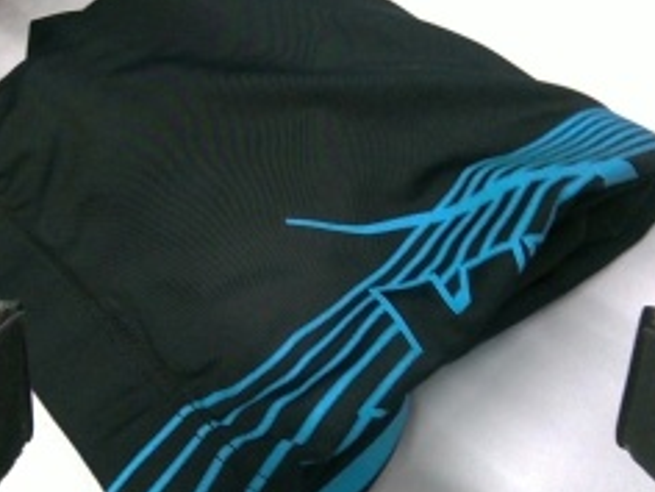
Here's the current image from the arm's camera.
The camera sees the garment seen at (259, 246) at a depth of 6.4 in.
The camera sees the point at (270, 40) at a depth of 7.9 in.
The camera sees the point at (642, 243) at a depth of 6.5 in.
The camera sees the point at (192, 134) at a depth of 7.4 in.
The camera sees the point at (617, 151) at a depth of 5.8 in.
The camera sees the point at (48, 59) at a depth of 8.2 in.
